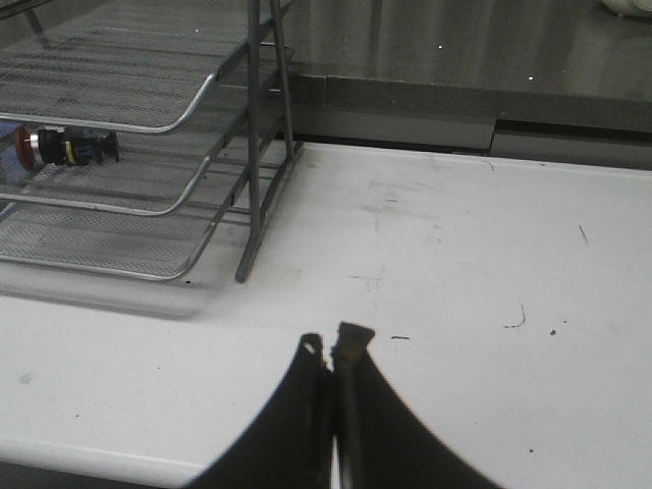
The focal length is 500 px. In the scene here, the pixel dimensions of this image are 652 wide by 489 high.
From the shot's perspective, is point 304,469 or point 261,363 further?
point 261,363

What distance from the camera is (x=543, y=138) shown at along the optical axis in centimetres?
64.9

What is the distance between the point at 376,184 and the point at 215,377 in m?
0.323

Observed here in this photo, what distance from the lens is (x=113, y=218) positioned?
0.532m

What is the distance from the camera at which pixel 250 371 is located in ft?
1.267

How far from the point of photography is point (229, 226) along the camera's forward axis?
0.537 meters

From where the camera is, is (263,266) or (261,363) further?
(263,266)

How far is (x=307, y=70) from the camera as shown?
644 millimetres

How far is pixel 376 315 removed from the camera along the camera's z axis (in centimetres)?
43.8

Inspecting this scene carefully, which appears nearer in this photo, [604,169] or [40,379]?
[40,379]

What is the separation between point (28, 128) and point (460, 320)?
0.405 meters

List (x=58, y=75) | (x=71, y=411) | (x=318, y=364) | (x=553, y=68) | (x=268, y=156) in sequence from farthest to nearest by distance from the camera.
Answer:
(x=553, y=68)
(x=268, y=156)
(x=58, y=75)
(x=71, y=411)
(x=318, y=364)

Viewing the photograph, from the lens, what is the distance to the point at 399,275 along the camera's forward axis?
0.481 metres

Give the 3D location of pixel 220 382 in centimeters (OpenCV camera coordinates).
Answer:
(-7.6, 11.2, 37.7)

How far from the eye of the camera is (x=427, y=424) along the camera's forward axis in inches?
13.90

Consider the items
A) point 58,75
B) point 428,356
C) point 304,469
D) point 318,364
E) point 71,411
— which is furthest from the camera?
point 58,75

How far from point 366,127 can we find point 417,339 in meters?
0.346

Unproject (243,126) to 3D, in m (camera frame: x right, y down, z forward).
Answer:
(-0.073, -0.098, 0.464)

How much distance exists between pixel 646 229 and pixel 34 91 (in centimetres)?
61.6

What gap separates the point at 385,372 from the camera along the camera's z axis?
0.388m

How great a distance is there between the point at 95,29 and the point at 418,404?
20.30 inches

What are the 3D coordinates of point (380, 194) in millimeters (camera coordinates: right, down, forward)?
(69, -46, 597)

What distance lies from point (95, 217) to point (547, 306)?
45.6 cm
